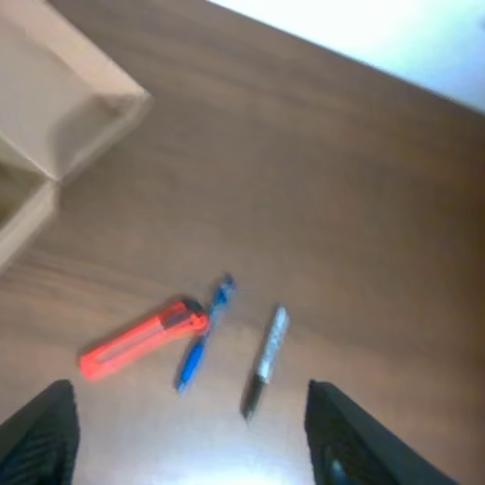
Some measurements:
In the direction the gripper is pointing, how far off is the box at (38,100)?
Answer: About 36 centimetres along the axis.
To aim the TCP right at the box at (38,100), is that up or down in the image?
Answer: Up, in the camera frame.
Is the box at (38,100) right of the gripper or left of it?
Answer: Going by the photo, left.
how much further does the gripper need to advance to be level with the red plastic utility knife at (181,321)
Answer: Approximately 34 centimetres.
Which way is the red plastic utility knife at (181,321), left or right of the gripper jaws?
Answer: From what I can see, left.
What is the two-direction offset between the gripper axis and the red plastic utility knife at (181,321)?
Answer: Move 2 centimetres to the left and 22 centimetres down.
